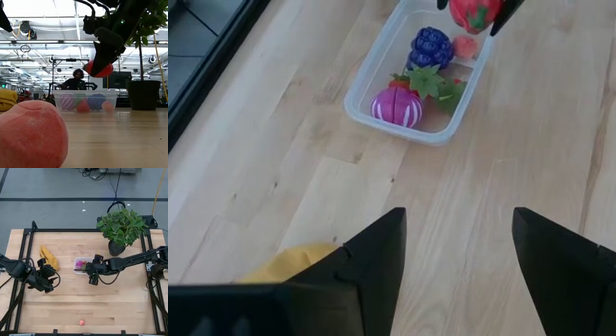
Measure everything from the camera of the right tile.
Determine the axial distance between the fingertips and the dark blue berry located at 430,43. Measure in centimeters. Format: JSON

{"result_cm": 25.4}

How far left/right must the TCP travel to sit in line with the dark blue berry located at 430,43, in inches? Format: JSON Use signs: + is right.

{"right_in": -0.6}

